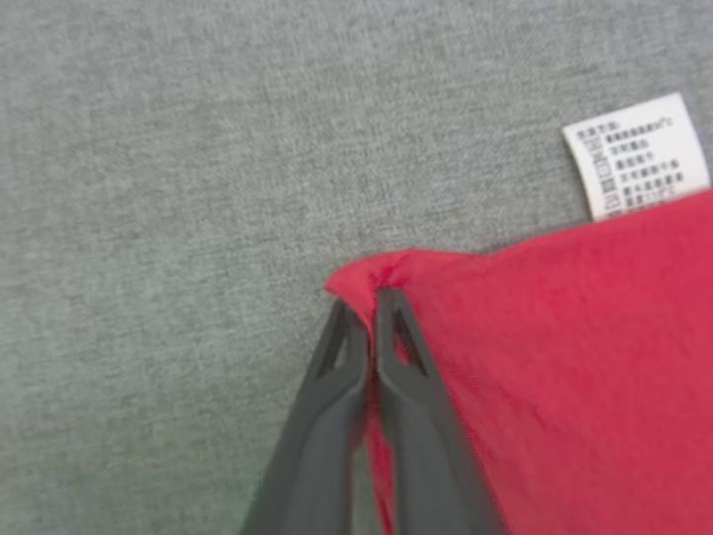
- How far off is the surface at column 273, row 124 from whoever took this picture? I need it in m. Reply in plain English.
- From the lens, the surface at column 273, row 124 is about 0.102 m away.
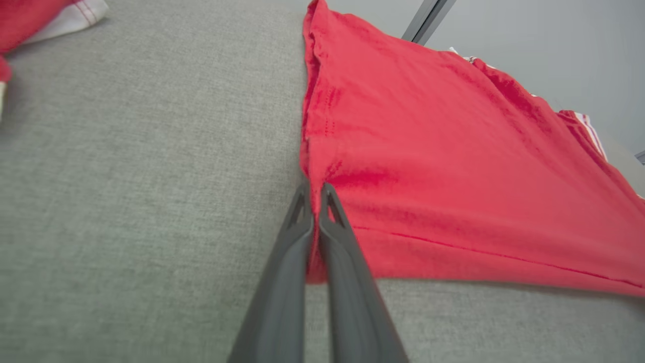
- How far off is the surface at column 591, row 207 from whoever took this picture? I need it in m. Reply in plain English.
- From the lens, the surface at column 591, row 207 is about 0.209 m away.
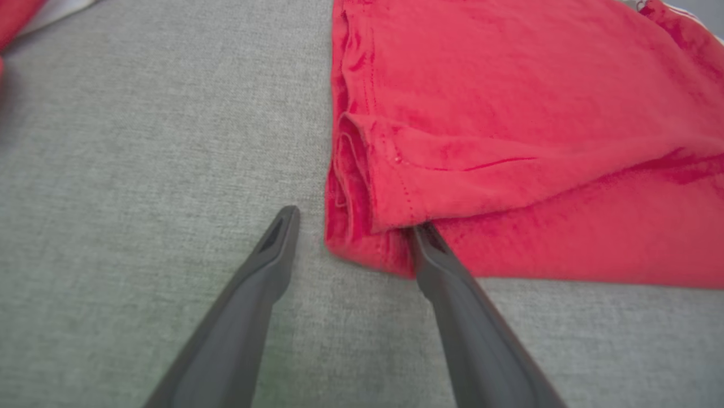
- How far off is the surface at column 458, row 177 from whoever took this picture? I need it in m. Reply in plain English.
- From the lens, the surface at column 458, row 177 is about 0.099 m away.
